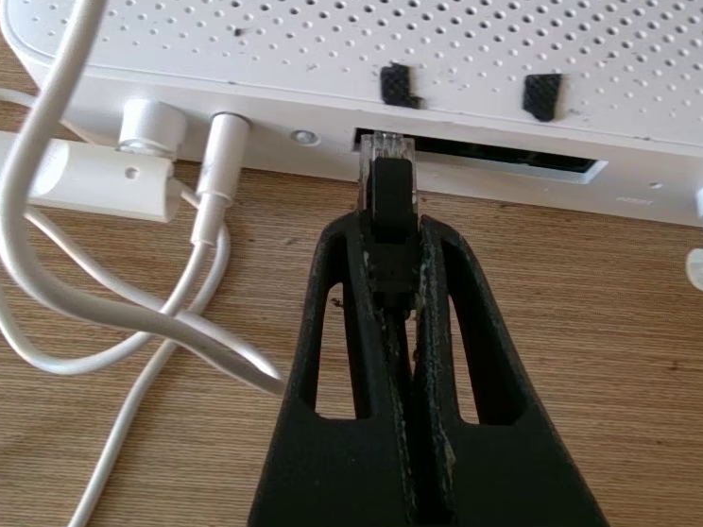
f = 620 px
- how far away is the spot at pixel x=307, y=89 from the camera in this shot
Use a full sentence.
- Relative to the camera, the spot at pixel x=307, y=89 sits at a depth of 0.131 m.
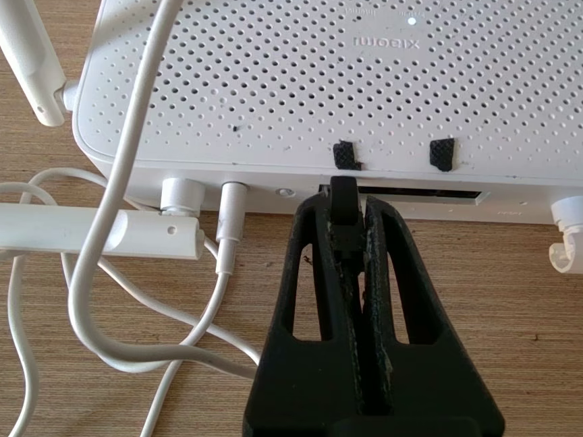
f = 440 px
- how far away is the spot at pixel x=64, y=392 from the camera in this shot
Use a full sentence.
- Relative to the camera, the spot at pixel x=64, y=392 sits at a depth of 0.154 m.
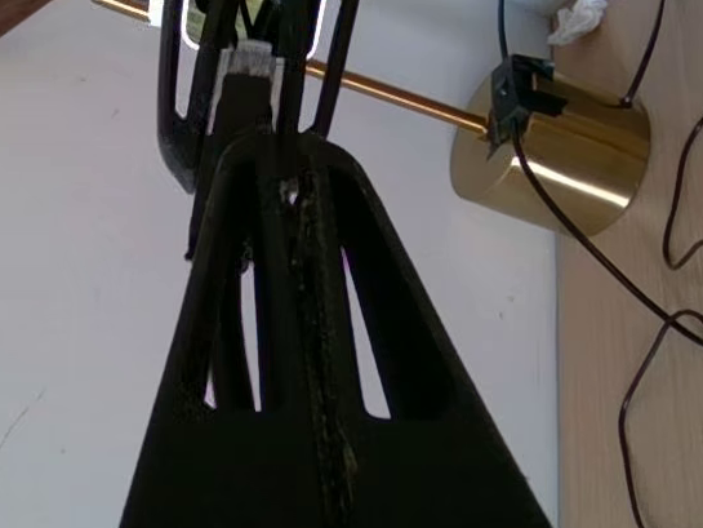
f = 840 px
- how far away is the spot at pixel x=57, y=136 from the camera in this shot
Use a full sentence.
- Relative to the camera, the spot at pixel x=57, y=136 sits at a depth of 0.612 m.
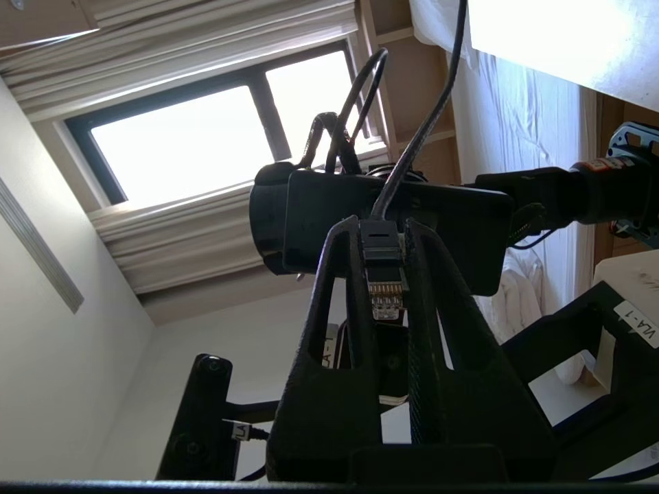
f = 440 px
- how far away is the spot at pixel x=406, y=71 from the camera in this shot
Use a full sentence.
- Relative to the camera, the spot at pixel x=406, y=71 sits at a depth of 2.590 m.
